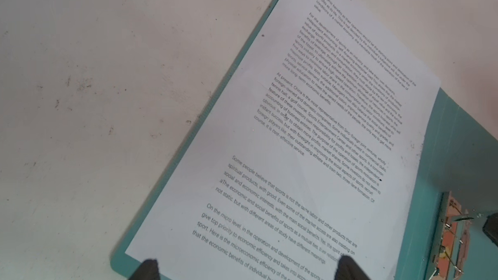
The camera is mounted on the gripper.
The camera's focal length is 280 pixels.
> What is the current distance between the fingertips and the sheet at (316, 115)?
about 18.0 centimeters
